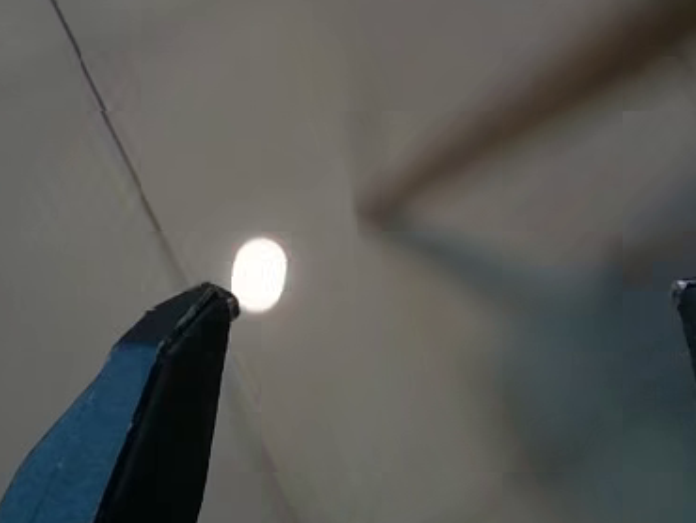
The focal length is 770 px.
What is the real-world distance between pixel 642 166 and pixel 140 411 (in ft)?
2.727

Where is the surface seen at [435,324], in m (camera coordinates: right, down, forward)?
(0.090, 0.064, 0.791)

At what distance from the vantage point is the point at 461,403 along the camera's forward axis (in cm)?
78.2

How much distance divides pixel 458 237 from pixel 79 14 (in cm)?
46.6

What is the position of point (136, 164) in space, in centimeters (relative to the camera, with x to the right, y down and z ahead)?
(-21.1, -9.8, 77.6)

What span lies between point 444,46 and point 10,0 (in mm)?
468

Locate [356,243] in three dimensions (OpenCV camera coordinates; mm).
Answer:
(10, -19, 789)

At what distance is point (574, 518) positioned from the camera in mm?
780

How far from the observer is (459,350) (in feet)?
2.595

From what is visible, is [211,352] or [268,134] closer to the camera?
[211,352]

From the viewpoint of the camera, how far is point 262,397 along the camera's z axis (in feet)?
2.424

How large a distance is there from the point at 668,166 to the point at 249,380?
50.5cm

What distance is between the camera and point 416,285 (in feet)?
2.605

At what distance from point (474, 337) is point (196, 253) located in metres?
0.294

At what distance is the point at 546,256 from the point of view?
31.92 inches

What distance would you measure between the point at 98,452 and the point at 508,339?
0.751 meters

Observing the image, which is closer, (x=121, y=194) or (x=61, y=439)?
(x=61, y=439)

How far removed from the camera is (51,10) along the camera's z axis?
0.809 metres

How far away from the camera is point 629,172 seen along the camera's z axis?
825 mm

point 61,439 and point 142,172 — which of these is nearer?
point 61,439

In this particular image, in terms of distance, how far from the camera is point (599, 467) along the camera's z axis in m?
0.792
